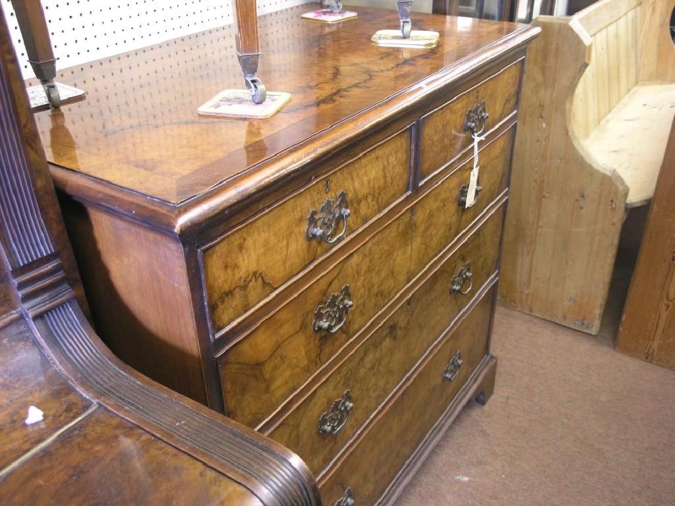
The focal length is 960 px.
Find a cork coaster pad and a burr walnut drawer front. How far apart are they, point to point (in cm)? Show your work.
Cork coaster pad: pixel (243, 105), depth ≈ 143.3 cm
Burr walnut drawer front: pixel (387, 354), depth ≈ 171.9 cm
Offset in the image plane ≈ 46.3 cm
Depth offset = 171.9 - 143.3 = 28.6 cm
Straight-line distance = sqrt(offset in the image plane^2 + depth offset^2) = sqrt(46.3^2 + 28.6^2) = 54.4 cm
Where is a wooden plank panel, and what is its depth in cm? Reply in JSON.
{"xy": [559, 196], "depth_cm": 245.9}
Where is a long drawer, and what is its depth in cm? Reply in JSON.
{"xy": [358, 285], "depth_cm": 155.3}
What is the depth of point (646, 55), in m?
2.99
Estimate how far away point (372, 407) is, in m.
1.73
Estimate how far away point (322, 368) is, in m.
1.53
